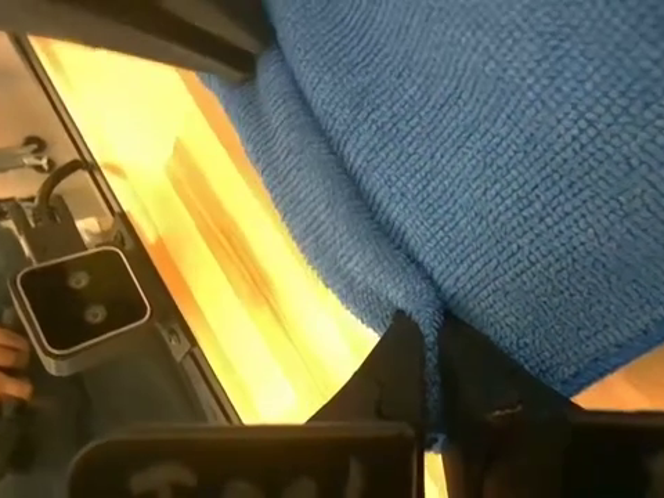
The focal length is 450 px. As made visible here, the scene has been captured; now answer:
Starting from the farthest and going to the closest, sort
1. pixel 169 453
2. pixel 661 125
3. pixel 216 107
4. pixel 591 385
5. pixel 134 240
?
pixel 134 240
pixel 216 107
pixel 591 385
pixel 661 125
pixel 169 453

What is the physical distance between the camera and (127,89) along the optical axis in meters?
0.19

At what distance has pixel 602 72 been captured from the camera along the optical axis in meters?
0.07

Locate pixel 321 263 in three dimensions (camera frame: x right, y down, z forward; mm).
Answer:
(-2, 4, 119)

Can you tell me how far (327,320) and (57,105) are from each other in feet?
0.66

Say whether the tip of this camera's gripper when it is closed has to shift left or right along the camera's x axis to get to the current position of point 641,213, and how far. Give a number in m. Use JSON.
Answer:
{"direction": "right", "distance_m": 0.033}

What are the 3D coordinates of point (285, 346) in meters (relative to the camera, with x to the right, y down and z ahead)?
(-0.017, 0.036, 0.166)

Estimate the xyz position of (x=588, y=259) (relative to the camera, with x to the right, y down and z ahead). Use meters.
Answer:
(0.048, 0.002, 0.080)

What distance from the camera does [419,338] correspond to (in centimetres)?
8.7

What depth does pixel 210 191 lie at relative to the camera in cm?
17.0

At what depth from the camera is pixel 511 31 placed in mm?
79

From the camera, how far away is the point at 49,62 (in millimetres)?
240

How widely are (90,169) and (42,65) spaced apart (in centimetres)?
6.1

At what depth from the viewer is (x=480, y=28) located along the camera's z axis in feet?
0.27

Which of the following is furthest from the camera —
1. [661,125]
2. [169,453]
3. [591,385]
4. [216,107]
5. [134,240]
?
[134,240]

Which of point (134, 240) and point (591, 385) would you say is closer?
point (591, 385)

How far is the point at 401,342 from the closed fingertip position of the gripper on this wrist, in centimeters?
2.4

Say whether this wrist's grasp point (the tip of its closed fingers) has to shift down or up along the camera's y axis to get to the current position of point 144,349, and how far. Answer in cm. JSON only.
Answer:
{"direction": "down", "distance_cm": 2.9}

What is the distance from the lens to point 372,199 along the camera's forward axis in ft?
0.36

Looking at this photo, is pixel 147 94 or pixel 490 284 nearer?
pixel 490 284

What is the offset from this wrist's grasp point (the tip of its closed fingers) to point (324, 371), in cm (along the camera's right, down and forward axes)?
(-2.2, 2.3, 4.5)

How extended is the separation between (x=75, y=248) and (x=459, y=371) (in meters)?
0.21

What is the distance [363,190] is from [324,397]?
0.268 feet

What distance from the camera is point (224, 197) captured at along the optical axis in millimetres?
165

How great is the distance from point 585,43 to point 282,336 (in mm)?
130

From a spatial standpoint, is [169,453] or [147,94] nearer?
[169,453]

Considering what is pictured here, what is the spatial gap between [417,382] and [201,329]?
0.16 meters
